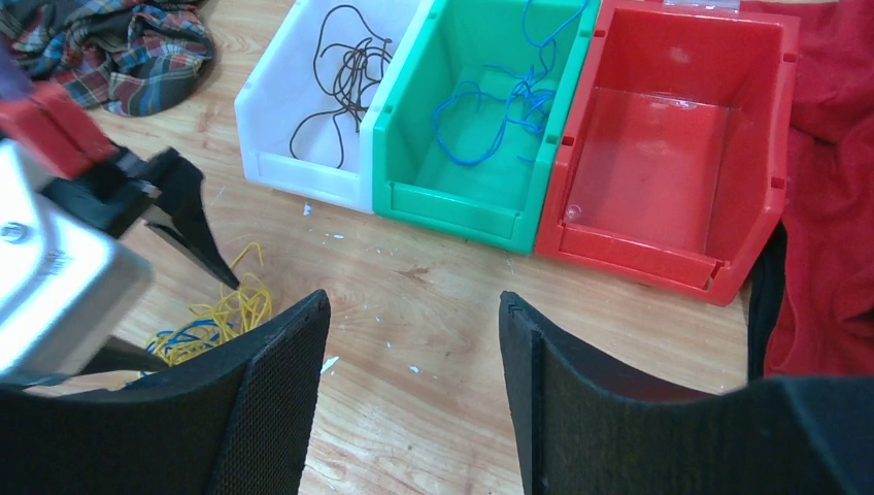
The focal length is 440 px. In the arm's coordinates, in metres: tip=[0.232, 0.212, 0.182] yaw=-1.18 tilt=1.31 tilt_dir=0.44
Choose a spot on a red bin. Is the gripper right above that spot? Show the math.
Red bin: pixel (666, 196)
Where the gripper would land: (471, 377)
Offset right in the picture: about 0.147 m
Offset up in the picture: about 0.124 m
Picture right, in the arm's axes = (cos(yaw), sin(yaw)) = (cos(-1.18), sin(-1.18)) = (0.381, -0.925)
Picture up, in the arm's axes = (-sin(yaw), cos(yaw)) = (0.925, 0.381)
Move = offset right * picture right + offset up * picture up = 0.147 * (0.381, -0.925) + 0.124 * (0.925, 0.381) = (0.171, -0.089) m
Goal = tip + move = (0.232, 0.212) + (0.171, -0.089) = (0.403, 0.123) m
Distance to move = sqrt(0.171^2 + (-0.089)^2) = 0.193 m
Lined up (within 0.02 m)? 0.193 >= 0.02, so no
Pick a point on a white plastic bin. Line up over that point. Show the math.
White plastic bin: pixel (280, 97)
Where the gripper would land: (471, 377)
Offset right in the picture: about -0.145 m
Offset up in the picture: about 0.220 m
Picture right, in the arm's axes = (cos(yaw), sin(yaw)) = (cos(-1.18), sin(-1.18)) = (0.381, -0.925)
Picture up, in the arm's axes = (-sin(yaw), cos(yaw)) = (0.925, 0.381)
Move = offset right * picture right + offset up * picture up = -0.145 * (0.381, -0.925) + 0.220 * (0.925, 0.381) = (0.148, 0.218) m
Goal = tip + move = (0.232, 0.212) + (0.148, 0.218) = (0.380, 0.430) m
Distance to move = sqrt(0.148^2 + 0.218^2) = 0.263 m
Lined up already (within 0.02 m)? 0.263 >= 0.02, so no
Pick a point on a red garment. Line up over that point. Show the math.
Red garment: pixel (820, 344)
Where the gripper would land: (471, 377)
Offset right in the picture: about 0.197 m
Offset up in the picture: about 0.009 m
Picture right, in the arm's axes = (cos(yaw), sin(yaw)) = (cos(-1.18), sin(-1.18)) = (0.381, -0.925)
Picture up, in the arm's axes = (-sin(yaw), cos(yaw)) = (0.925, 0.381)
Move = offset right * picture right + offset up * picture up = 0.197 * (0.381, -0.925) + 0.009 * (0.925, 0.381) = (0.083, -0.179) m
Goal = tip + move = (0.232, 0.212) + (0.083, -0.179) = (0.315, 0.033) m
Distance to move = sqrt(0.083^2 + (-0.179)^2) = 0.197 m
Lined up already (within 0.02 m)? 0.197 >= 0.02, so no
